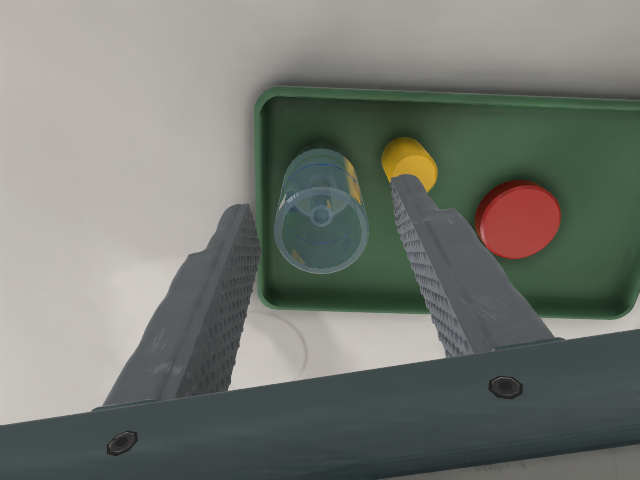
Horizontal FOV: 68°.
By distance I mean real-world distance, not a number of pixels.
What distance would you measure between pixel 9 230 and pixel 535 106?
30.5 centimetres

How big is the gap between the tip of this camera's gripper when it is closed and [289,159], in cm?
6.8

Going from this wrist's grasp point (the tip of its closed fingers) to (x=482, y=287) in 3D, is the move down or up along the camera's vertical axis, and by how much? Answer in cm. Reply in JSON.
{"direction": "down", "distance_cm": 2.2}

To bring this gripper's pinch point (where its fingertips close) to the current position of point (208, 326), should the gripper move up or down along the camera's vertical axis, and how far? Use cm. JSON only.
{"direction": "down", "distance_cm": 3.4}

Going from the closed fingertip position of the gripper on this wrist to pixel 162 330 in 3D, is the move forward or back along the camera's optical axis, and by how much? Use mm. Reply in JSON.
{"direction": "back", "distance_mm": 86}

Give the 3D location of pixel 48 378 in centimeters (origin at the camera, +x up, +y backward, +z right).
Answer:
(-9.7, -33.4, -19.0)

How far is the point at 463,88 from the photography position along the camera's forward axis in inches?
9.98

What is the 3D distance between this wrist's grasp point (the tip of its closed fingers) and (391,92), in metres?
0.079

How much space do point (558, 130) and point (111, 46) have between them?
0.786 feet

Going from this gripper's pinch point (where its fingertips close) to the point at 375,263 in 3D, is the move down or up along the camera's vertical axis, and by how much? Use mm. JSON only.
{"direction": "down", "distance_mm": 25}

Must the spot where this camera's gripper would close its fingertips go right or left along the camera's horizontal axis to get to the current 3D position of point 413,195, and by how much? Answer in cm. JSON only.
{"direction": "right", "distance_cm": 3.3}

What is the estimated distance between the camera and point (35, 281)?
0.301m

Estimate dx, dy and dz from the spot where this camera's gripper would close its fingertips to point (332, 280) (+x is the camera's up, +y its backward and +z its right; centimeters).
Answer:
(-3.6, -8.8, 0.6)

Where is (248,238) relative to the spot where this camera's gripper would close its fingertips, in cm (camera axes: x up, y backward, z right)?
(-1.0, 1.8, -3.0)

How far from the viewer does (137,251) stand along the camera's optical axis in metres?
0.293

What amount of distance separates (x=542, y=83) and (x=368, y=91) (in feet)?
0.311

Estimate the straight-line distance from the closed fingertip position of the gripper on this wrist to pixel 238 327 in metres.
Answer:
0.073

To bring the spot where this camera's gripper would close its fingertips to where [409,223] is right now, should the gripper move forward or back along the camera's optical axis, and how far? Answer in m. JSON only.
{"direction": "back", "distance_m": 0.049}

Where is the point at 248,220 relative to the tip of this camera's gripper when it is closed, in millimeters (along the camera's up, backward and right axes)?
(-3, 12, -31)

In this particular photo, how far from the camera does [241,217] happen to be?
189 mm
